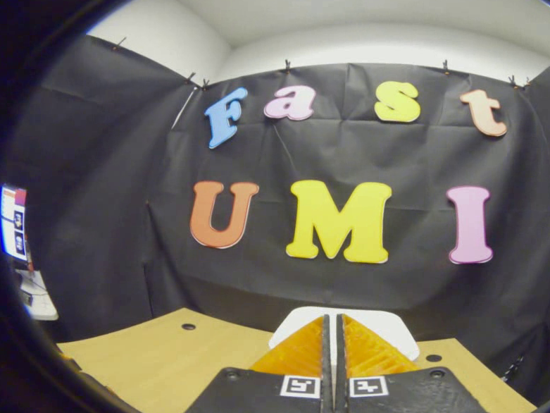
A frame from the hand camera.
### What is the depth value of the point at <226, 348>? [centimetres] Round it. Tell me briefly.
Looking through the camera, the point at <226, 348> is about 60 cm away.

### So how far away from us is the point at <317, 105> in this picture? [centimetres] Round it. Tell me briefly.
Measured from the camera, the point at <317, 105> is 88 cm away.

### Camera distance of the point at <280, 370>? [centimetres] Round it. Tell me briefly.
The distance from the camera to the point at <280, 370> is 7 cm.

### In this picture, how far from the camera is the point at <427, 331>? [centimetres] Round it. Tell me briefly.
The estimated depth of the point at <427, 331> from the camera is 54 cm.

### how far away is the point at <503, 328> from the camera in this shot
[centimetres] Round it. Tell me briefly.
The camera is separated from the point at <503, 328> by 37 cm.

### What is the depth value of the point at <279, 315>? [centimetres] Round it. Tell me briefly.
From where the picture was taken, the point at <279, 315> is about 74 cm away.

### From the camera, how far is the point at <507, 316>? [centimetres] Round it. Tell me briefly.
The point at <507, 316> lies at roughly 38 cm from the camera.

